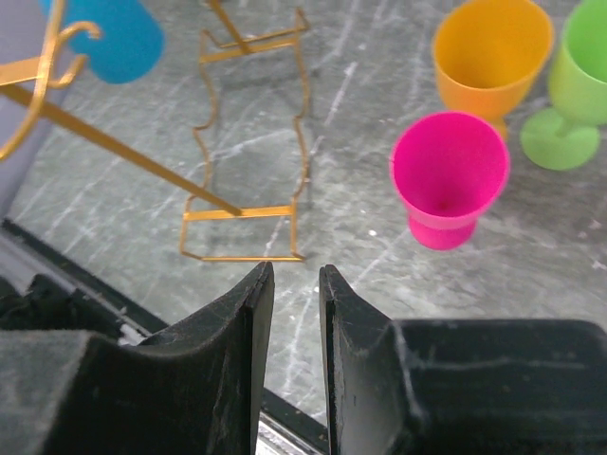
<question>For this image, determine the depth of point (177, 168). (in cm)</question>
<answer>56.0 centimetres</answer>
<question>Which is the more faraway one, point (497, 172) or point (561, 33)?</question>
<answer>point (561, 33)</answer>
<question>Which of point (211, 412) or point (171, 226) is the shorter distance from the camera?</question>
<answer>point (211, 412)</answer>
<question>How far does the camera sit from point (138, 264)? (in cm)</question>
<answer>54.4 centimetres</answer>
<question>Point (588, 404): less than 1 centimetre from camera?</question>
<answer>no</answer>
